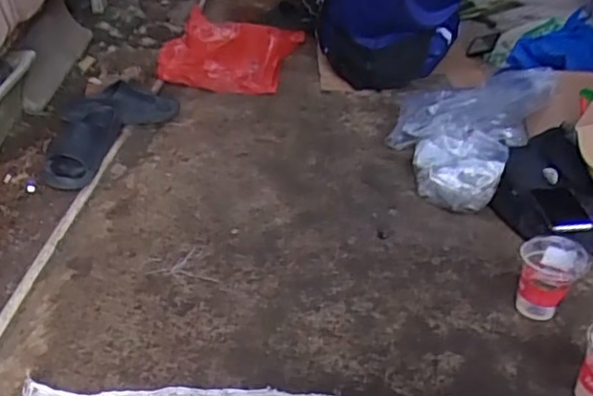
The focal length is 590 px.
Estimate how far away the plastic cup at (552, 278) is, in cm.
92.6
